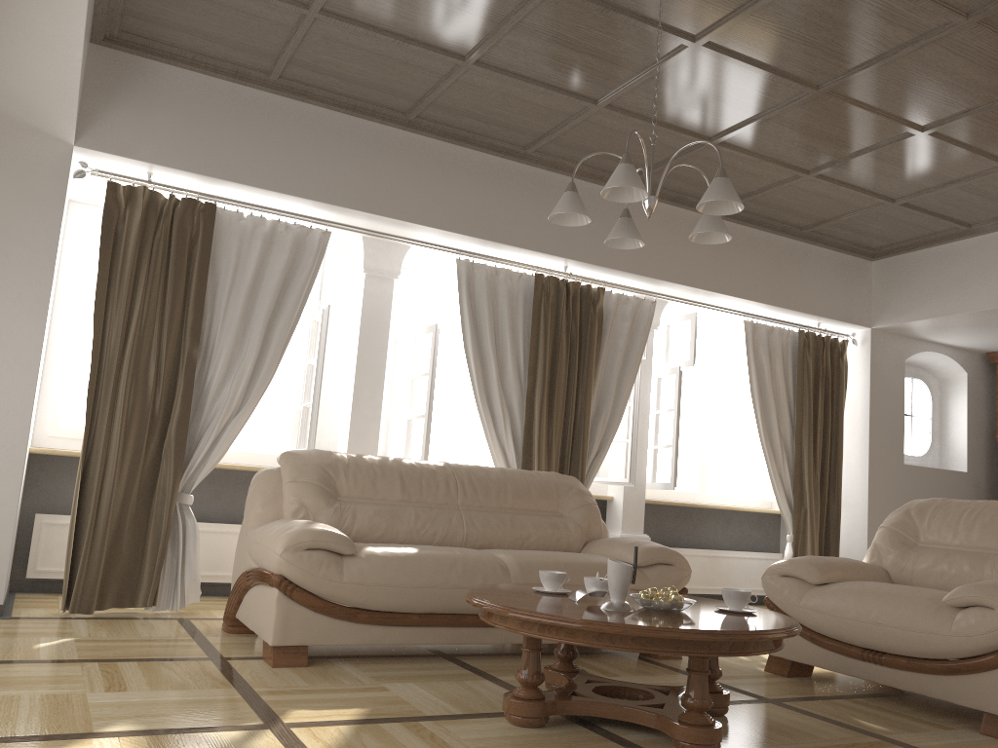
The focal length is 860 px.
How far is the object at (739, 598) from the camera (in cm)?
309.6
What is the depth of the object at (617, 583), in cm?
289.7
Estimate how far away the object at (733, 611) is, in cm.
309.6
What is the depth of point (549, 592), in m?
3.25
